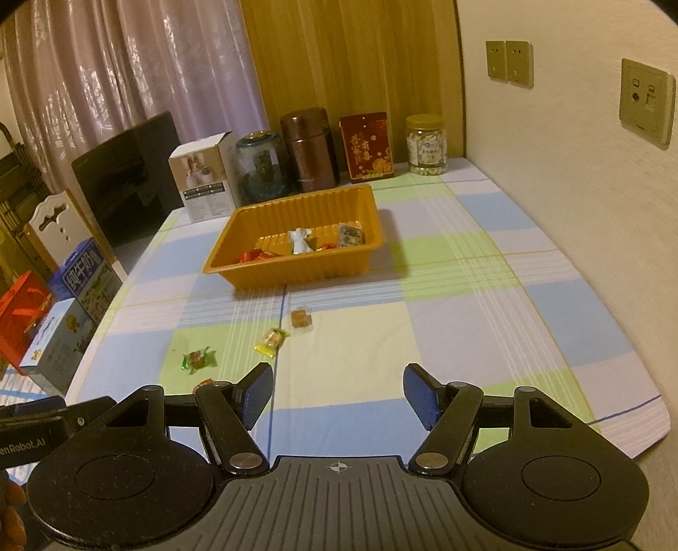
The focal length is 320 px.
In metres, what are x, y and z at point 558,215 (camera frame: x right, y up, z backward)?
(0.372, 0.134, -0.434)

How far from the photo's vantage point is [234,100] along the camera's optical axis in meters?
1.32

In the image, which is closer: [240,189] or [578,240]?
[578,240]

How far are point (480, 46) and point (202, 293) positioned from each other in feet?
2.53

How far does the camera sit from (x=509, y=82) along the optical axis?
1.477 ft

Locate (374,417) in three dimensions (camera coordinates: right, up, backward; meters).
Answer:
(0.035, -0.127, -0.307)

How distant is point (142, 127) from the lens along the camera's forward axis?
0.74m

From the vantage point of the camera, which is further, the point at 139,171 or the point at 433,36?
the point at 139,171

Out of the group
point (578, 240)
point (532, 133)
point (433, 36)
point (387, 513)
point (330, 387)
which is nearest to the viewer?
point (387, 513)

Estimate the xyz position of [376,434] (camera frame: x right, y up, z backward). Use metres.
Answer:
(0.036, -0.140, -0.292)

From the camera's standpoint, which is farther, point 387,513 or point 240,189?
point 240,189

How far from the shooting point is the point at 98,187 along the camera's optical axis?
794 millimetres

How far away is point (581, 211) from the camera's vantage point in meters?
0.37

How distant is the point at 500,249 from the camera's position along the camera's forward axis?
47.0 cm

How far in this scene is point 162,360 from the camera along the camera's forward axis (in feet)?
1.34

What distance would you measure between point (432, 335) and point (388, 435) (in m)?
0.14

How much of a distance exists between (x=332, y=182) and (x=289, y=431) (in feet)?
1.92

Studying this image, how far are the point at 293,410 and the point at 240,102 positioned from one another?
1542 mm

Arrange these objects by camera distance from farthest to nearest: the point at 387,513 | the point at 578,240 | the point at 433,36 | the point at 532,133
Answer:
the point at 433,36 > the point at 532,133 > the point at 578,240 > the point at 387,513

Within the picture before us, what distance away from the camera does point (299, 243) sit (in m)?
0.53

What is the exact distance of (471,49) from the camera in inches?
20.71

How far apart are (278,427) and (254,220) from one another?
16.45 inches

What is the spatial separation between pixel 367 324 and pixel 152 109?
1.70m
